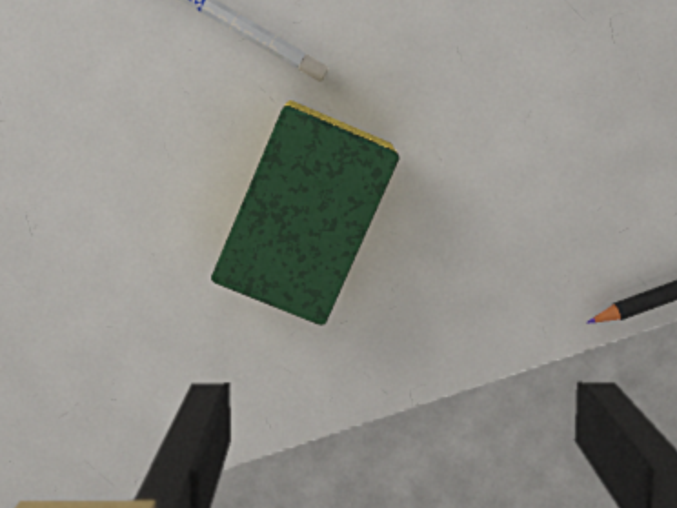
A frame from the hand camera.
How far up or down in the gripper frame must the TCP shift to be aligned with the pencil near (206, 4)? Answer in a sentence. The vertical component of the pencil near (206, 4)'s offset from the gripper axis, in the wrist image, is 9.8 cm up.
I'd like the distance from the camera to the pen near (668, 292). Answer in a sentence. From the lens, the pen near (668, 292) is about 40.4 cm away.
Ignoring left-right and up-down, how far ahead of the fingers along the gripper's pointing direction is the sponge? Answer in a sentence. Along the tool axis, the sponge sits beyond the tool tip by 22.4 cm.
